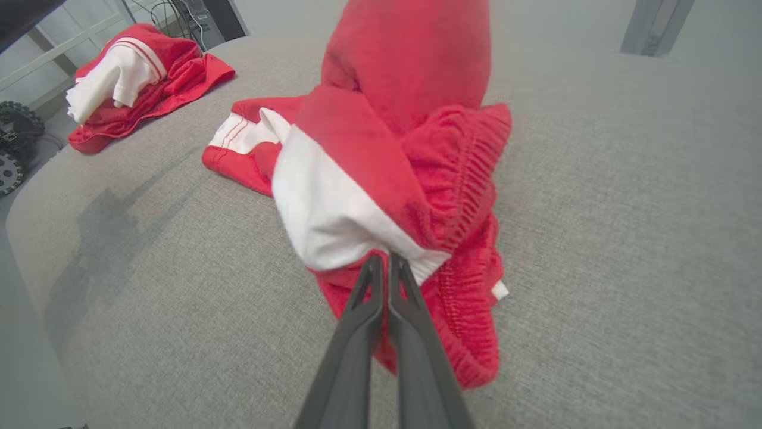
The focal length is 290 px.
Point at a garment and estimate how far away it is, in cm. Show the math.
Location: (149, 73)
Endpoints: (69, 113), (196, 45)
Span in the image = √((196 − 69)² + (113 − 45)²) = 144 px
Real span ≈ 16.9 cm
Depth = focal length × real span ÷ span in the image = 290 × 16.9 ÷ 144 = 34.0 cm
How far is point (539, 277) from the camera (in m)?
0.136
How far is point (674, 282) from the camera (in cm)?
12.3
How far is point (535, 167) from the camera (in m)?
0.175
